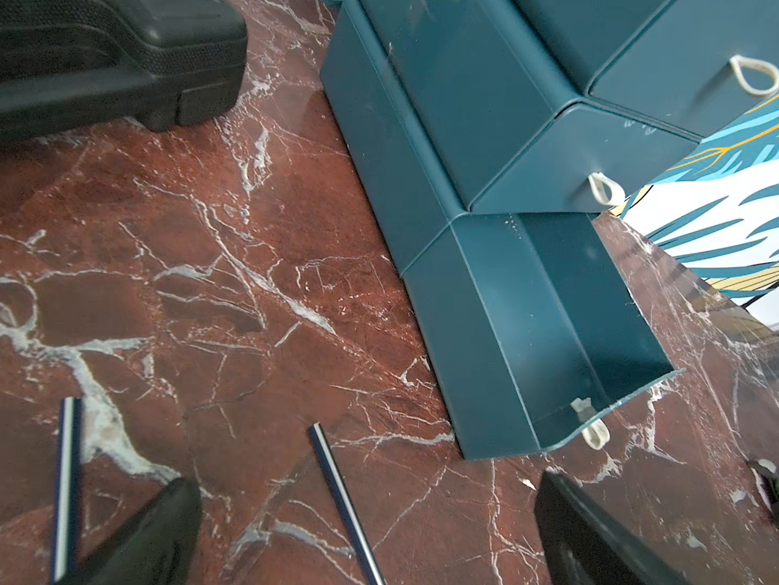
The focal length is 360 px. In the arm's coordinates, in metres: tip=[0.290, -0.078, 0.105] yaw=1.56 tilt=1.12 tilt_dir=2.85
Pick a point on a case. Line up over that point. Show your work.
Case: at (25, 44)
Spot straight below the gripper: (266, 509)
Gap right in the picture ≈ -0.156 m
Gap up in the picture ≈ 0.179 m
Picture right, in the arm's axes = (cos(yaw), sin(yaw)) = (cos(1.56), sin(1.56)) = (0.011, 1.000)
Picture up, in the arm's axes = (-sin(yaw), cos(yaw)) = (-1.000, 0.011)
Move = gap right × picture right + gap up × picture up = -0.156 × (0.011, 1.000) + 0.179 × (-1.000, 0.011) = (-0.181, -0.154) m
Target = tip + move = (0.290, -0.078) + (-0.181, -0.154) = (0.109, -0.232) m
Distance to move = √((-0.181)² + (-0.154)²) = 0.238 m
Lined up to begin with (within 0.02 m)? 0.238 ≥ 0.02, so no
